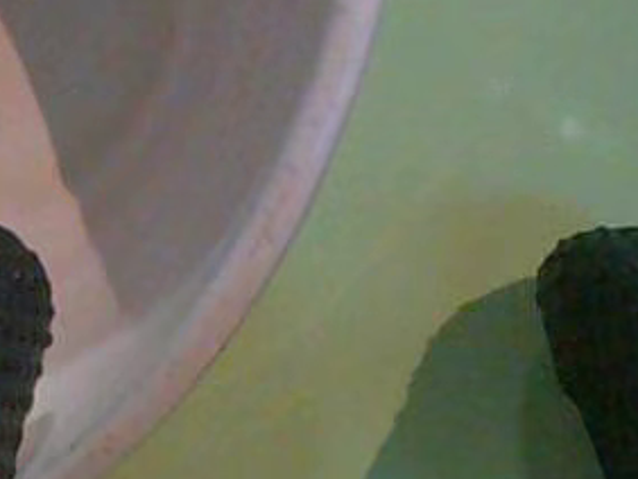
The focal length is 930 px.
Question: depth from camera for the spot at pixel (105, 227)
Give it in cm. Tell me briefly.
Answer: It's 11.4 centimetres away.

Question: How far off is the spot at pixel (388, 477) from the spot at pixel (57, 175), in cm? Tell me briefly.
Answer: I'd say 5.9 centimetres.

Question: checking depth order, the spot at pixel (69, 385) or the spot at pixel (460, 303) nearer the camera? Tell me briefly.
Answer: The nearer one is the spot at pixel (69, 385).

